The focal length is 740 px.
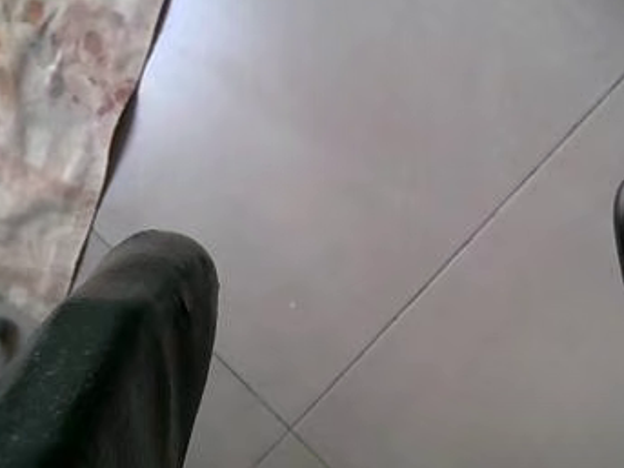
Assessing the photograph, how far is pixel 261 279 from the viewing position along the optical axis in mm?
719

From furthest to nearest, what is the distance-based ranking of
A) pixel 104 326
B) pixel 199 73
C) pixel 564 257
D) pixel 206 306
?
pixel 199 73 → pixel 564 257 → pixel 206 306 → pixel 104 326

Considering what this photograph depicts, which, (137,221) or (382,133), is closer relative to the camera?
(382,133)

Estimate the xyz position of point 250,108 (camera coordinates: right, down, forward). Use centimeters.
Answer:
(-5.6, -11.7, 69.7)

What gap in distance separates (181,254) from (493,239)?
0.573 meters

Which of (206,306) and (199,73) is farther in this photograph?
(199,73)

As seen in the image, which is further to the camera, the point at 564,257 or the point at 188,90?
the point at 188,90

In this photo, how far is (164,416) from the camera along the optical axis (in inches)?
3.11

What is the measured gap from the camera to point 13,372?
67 mm

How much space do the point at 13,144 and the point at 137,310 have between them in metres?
0.779

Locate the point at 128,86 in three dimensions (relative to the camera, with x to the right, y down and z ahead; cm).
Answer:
(-17.6, -14.3, 73.5)

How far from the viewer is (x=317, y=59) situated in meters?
0.669

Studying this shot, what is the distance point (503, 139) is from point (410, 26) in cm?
12.7

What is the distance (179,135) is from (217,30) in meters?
0.107

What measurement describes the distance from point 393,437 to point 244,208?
261 mm

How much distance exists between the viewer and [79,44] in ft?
2.455

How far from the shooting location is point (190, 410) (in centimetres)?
9.2

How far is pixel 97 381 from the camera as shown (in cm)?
6.5

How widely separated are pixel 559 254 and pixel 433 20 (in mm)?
228

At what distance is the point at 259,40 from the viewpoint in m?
0.686

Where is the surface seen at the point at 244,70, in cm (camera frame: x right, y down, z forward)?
(-6.0, -15.2, 69.4)

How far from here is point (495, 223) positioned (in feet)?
2.082

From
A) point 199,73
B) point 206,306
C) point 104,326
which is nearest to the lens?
point 104,326
